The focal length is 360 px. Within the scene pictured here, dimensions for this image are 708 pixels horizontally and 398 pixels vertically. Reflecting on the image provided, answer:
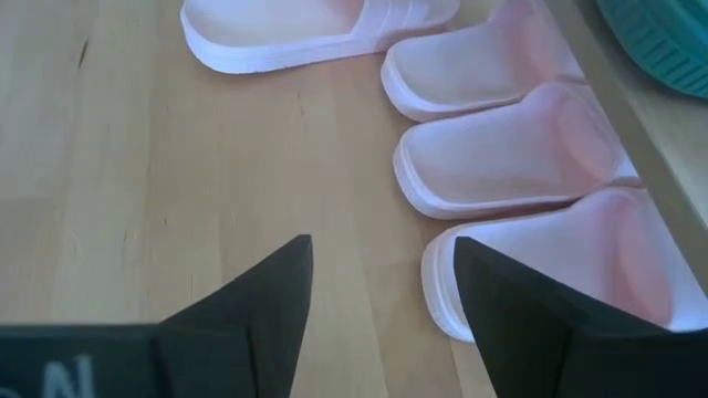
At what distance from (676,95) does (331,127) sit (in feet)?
0.693

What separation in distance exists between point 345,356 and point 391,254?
7.4 centimetres

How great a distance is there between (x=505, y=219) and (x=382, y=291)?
4.05 inches

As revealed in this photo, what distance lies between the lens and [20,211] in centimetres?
23.0

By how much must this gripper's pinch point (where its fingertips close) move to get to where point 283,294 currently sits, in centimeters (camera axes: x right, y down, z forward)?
(-2.5, 0.1, -3.4)

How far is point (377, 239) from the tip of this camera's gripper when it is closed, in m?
0.152

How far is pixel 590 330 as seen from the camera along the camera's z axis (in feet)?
0.186

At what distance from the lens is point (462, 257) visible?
104 millimetres

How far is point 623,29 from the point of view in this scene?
13.6 cm

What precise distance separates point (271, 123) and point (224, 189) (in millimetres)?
67

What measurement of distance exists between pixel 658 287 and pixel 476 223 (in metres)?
0.125

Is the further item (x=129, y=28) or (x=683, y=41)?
(x=129, y=28)

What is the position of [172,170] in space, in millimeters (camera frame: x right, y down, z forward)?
(-131, -21, 257)

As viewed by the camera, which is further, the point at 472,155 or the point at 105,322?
the point at 472,155

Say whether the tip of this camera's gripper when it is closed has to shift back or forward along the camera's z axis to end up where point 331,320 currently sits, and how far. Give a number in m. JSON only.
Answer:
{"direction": "forward", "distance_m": 0.124}

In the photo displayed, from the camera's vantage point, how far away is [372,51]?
0.327 m

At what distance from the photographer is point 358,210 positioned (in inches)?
10.51

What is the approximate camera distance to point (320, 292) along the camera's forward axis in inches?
9.41

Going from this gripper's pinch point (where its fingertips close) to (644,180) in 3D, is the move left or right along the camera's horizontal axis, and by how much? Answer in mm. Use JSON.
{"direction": "right", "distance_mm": 104}

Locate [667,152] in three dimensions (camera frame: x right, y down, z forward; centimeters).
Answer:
(11.9, -1.8, 13.4)

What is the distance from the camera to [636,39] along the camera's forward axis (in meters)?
0.132

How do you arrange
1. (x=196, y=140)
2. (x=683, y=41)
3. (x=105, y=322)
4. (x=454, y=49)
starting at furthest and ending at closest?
(x=454, y=49), (x=196, y=140), (x=105, y=322), (x=683, y=41)

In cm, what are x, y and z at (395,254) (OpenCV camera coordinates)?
(3.0, 3.9, 25.8)

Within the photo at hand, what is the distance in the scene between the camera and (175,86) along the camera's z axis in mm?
285

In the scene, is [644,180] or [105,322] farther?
[105,322]

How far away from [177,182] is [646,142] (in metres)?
0.265

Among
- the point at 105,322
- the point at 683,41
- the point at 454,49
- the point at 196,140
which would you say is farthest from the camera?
the point at 454,49
